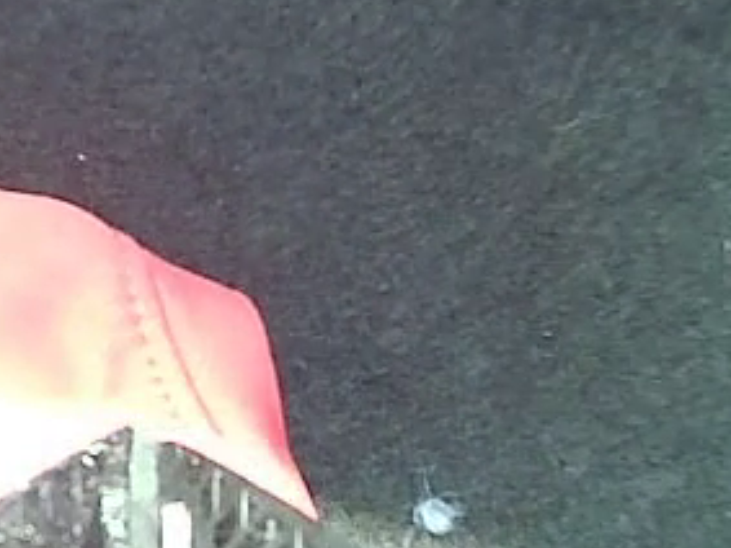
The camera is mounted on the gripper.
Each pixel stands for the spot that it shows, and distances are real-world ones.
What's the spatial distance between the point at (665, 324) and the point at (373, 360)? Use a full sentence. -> The direct distance between the point at (665, 324) and the point at (373, 360) works out to 2.0 inches.
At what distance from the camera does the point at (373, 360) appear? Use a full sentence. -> The z-distance from the camera to the point at (373, 360) is 8.1 inches.
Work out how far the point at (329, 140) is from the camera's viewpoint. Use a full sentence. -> From the viewpoint of this photo, the point at (329, 140) is 7.8 inches away.
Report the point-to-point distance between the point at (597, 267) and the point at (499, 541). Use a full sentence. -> Taking depth into account, the point at (597, 267) and the point at (499, 541) are 2.0 inches apart.
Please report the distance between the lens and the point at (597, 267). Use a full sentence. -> Seen from the camera, the point at (597, 267) lies at a depth of 8.3 inches.
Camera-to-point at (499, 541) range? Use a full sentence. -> Measured from the camera, the point at (499, 541) is 8.4 inches away.
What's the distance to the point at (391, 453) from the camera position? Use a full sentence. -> Along the camera's viewing axis, the point at (391, 453) is 8.2 inches out.
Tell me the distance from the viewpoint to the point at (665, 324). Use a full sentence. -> The point at (665, 324) has a depth from the camera of 8.4 inches.
